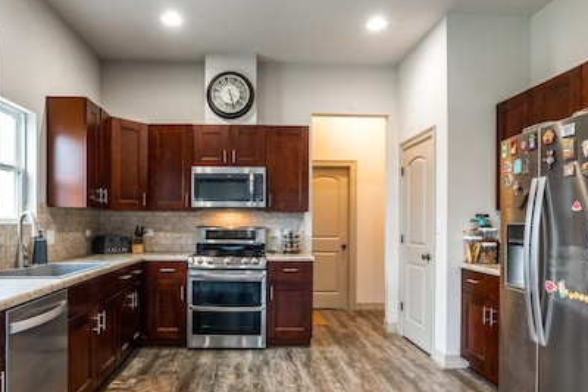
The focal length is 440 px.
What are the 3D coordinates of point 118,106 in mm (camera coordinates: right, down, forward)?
(-1978, -994, 4903)

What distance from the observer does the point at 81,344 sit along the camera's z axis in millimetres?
2601

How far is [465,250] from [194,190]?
2.63m

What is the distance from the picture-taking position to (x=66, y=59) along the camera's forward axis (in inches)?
155

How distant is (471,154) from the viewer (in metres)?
3.92

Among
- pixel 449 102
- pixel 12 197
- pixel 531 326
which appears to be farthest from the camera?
pixel 449 102

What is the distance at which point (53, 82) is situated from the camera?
3.66 metres

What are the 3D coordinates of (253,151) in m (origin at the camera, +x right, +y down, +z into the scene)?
(-0.44, -0.45, 4.67)

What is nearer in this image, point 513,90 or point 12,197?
point 12,197

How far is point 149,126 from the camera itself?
15.0ft

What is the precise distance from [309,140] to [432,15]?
5.25ft

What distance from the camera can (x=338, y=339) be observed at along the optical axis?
4596 millimetres

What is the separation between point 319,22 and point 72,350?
3299 millimetres

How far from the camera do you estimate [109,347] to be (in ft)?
10.3

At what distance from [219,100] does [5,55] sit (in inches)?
85.2

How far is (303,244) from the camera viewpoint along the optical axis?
4934 mm

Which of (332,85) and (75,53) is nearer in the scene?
(75,53)

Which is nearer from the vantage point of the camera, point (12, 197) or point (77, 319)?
point (77, 319)

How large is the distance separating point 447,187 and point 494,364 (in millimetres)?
1456

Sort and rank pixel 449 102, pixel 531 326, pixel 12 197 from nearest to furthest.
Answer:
pixel 531 326 < pixel 12 197 < pixel 449 102

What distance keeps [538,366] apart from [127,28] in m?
4.12

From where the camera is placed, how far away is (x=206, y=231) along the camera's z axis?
478cm

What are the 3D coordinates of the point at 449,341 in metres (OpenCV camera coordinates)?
(1.31, 1.25, 3.79)
